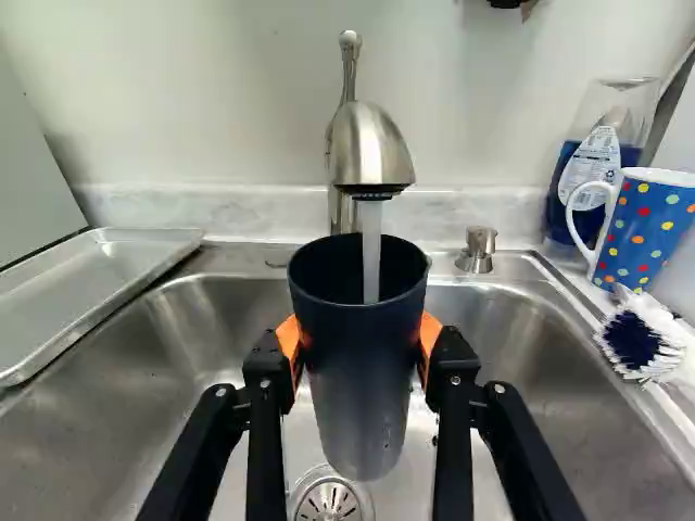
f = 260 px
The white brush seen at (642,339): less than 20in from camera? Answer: Yes
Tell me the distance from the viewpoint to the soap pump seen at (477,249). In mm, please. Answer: 371mm
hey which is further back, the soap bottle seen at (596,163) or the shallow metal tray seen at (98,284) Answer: The shallow metal tray
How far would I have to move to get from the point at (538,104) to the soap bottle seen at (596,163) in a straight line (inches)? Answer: 4.8in
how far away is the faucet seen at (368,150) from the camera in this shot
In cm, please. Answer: 14.2cm
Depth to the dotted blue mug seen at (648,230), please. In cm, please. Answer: 27.9cm
